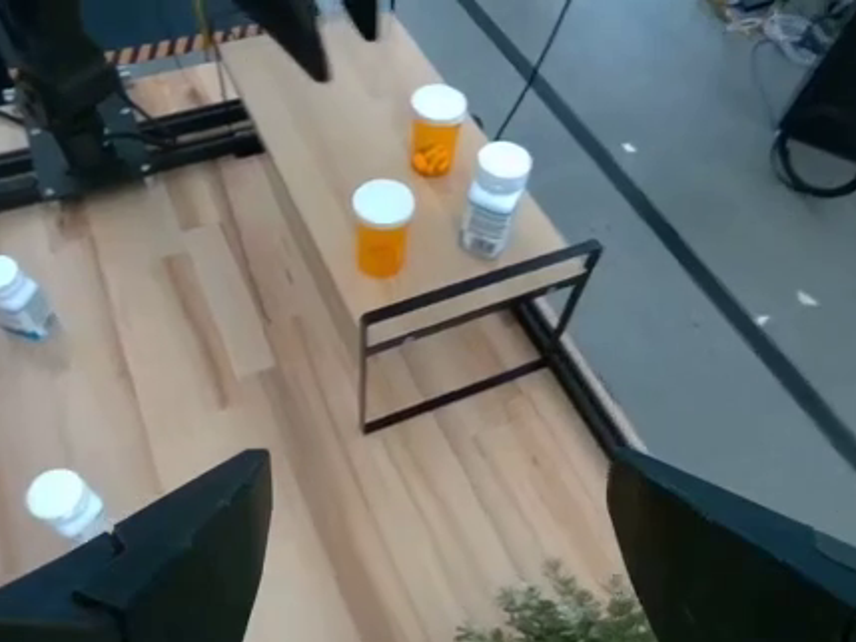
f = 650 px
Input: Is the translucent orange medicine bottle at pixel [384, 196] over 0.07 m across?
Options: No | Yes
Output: No
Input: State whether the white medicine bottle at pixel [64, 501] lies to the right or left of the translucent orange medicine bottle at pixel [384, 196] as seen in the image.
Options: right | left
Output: left
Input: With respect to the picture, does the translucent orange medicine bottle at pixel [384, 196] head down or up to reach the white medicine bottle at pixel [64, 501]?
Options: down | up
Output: down
